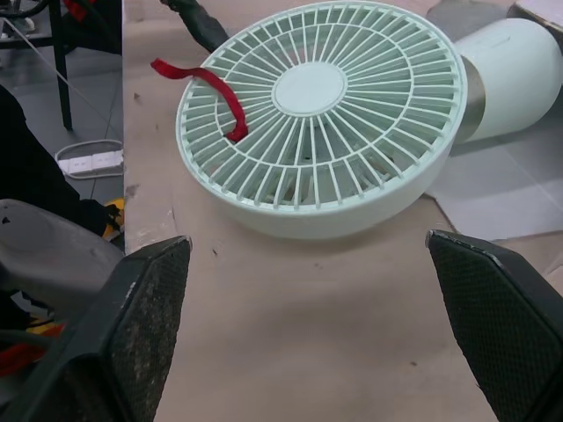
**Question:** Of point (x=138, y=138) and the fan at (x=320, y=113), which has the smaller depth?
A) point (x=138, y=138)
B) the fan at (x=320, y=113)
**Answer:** B) the fan at (x=320, y=113)

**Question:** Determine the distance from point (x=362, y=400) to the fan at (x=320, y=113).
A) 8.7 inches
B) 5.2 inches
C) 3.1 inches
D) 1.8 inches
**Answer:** B) 5.2 inches

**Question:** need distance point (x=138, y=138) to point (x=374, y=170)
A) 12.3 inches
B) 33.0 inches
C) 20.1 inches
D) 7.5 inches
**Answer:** D) 7.5 inches

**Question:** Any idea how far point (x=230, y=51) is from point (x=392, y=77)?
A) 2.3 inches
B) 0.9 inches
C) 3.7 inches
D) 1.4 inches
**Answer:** C) 3.7 inches

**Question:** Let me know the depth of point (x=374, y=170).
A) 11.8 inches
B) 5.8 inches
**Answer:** B) 5.8 inches

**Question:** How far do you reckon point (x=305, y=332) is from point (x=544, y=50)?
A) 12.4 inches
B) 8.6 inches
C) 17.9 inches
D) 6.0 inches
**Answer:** B) 8.6 inches

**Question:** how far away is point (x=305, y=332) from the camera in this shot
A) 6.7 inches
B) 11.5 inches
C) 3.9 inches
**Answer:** A) 6.7 inches

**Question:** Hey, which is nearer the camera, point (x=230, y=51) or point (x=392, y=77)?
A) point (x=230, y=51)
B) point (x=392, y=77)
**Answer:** B) point (x=392, y=77)

